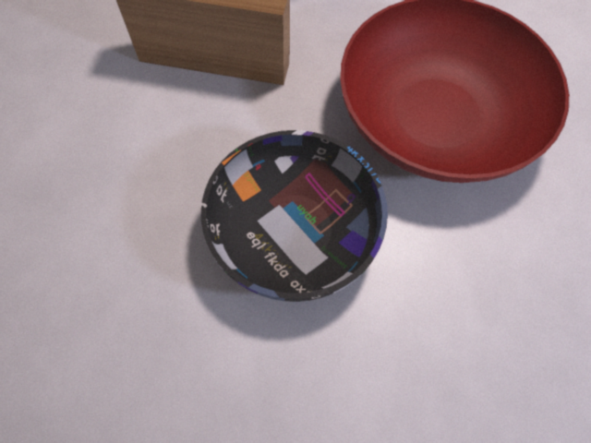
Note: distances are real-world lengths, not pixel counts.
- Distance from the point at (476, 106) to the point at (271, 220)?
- 21.0 centimeters
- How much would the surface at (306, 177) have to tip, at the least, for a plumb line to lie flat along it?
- 61°
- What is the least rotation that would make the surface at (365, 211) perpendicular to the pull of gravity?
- 45°
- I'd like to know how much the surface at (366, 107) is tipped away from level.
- 36°
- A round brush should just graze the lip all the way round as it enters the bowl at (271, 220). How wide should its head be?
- 12.6 centimeters
